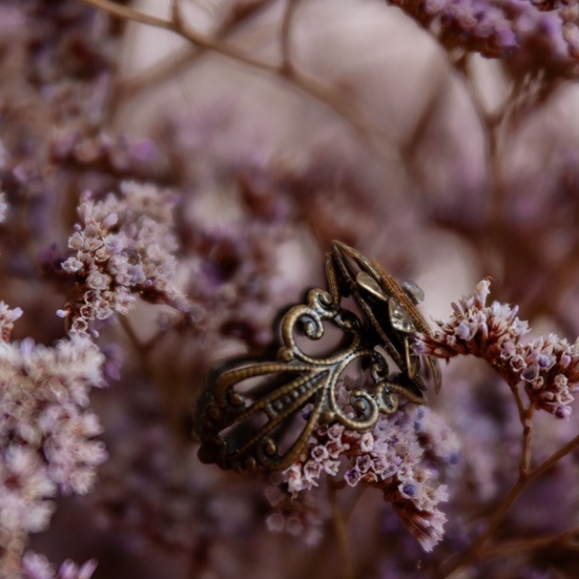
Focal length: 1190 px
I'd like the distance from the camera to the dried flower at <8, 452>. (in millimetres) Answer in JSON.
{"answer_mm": 98}
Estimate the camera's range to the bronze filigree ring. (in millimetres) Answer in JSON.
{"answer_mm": 110}
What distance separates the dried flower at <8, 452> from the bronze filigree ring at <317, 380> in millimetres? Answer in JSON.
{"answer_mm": 29}
